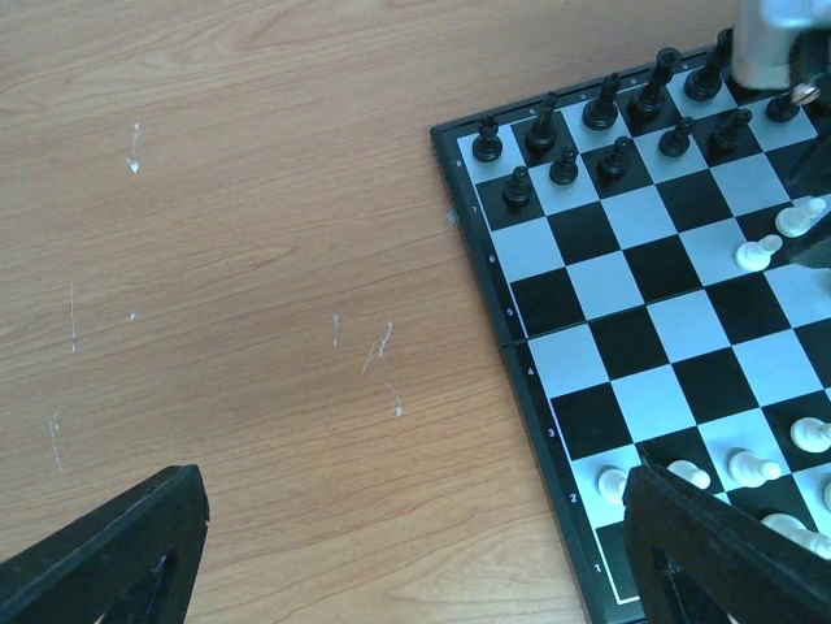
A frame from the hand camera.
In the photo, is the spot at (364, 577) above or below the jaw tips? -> Below
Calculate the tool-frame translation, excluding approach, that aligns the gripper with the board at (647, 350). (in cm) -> Right: 11.8 centimetres and down: 5.3 centimetres
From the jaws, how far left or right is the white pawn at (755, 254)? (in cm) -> Right: 17.6 centimetres
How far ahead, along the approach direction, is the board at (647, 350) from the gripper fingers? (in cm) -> 15.4 centimetres
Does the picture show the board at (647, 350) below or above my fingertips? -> Above
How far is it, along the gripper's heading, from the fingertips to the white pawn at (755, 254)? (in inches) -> 7.0 inches
